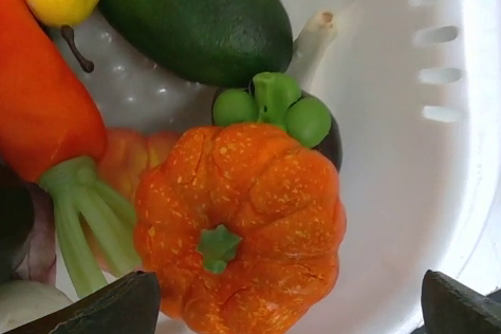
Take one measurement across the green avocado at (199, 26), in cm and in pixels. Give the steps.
Physical size: about 8.2 cm
Opposite edges: (112, 26), (291, 26)
Apparent size = 291 - 112 = 179 px
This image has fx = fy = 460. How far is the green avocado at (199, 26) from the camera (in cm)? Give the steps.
Distance from the camera = focal length * physical size / apparent size = 460 * 8.2 / 179 = 21.1 cm
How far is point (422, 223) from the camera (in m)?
0.16
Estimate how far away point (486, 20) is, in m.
0.13
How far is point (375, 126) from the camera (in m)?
0.19
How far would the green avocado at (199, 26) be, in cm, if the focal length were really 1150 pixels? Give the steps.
Distance from the camera = focal length * physical size / apparent size = 1150 * 8.2 / 179 = 52.7 cm
